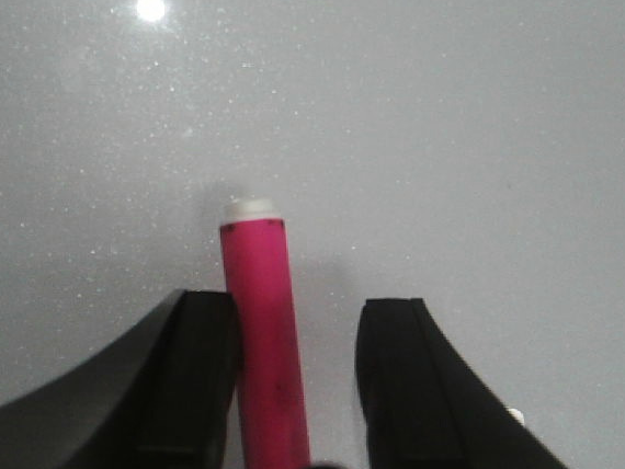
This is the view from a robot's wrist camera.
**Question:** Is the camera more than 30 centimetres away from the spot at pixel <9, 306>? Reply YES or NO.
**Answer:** NO

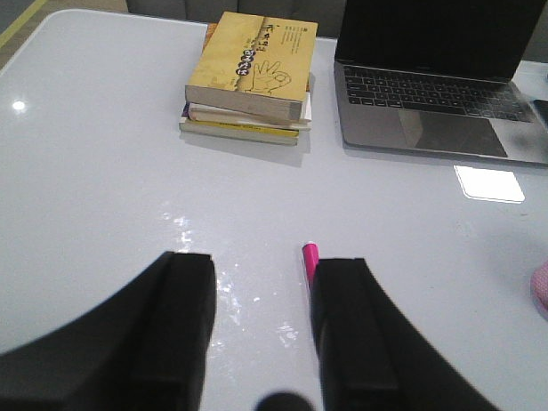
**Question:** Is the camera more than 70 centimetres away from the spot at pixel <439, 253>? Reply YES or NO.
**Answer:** NO

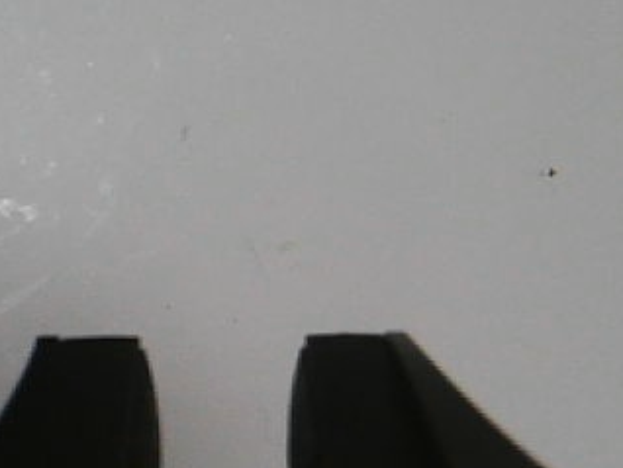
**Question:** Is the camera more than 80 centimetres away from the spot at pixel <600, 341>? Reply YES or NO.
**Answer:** NO

